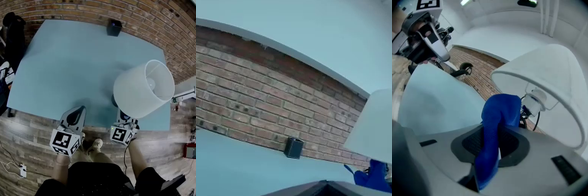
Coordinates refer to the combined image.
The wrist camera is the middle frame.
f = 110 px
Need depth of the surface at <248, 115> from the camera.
31.3 inches, roughly.
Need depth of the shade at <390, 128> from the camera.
6.4 inches, roughly.
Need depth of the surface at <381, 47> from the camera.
40.1 inches, roughly.
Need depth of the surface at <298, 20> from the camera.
32.9 inches, roughly.
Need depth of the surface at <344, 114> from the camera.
37.0 inches, roughly.
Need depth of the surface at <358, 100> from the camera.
39.2 inches, roughly.
